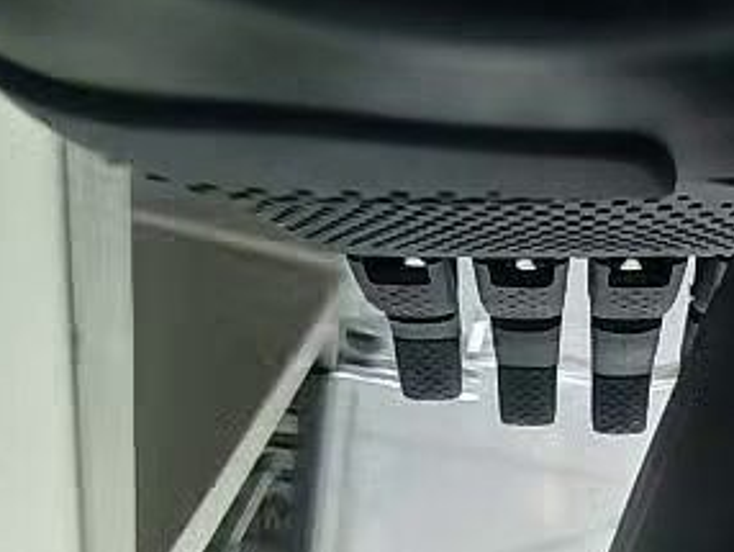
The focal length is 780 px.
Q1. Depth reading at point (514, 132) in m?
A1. 0.062m.

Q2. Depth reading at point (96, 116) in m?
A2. 0.070m.

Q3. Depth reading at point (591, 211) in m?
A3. 0.100m.

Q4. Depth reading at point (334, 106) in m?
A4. 0.064m.

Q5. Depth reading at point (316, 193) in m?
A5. 0.082m.

